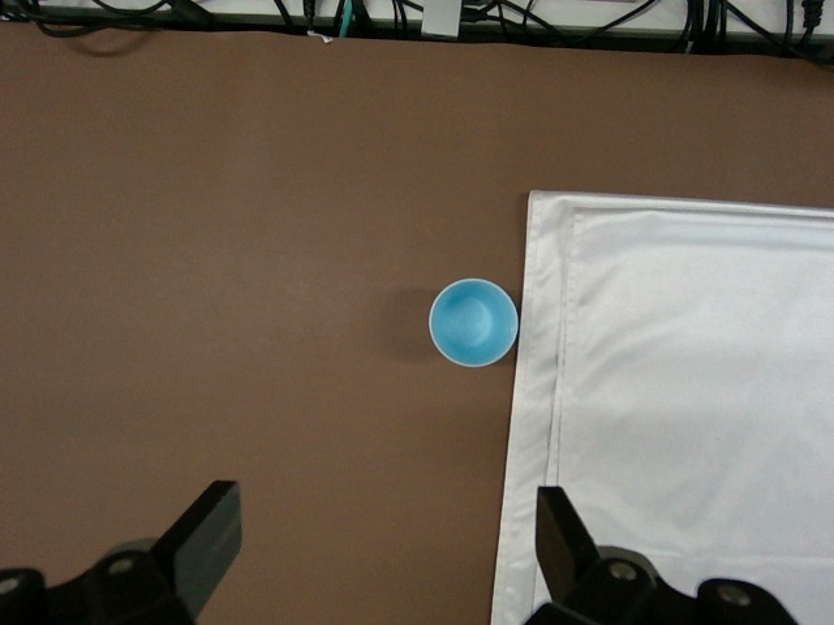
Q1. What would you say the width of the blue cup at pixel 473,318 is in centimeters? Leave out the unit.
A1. 8.3

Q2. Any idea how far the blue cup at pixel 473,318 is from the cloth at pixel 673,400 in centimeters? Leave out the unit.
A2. 22.3

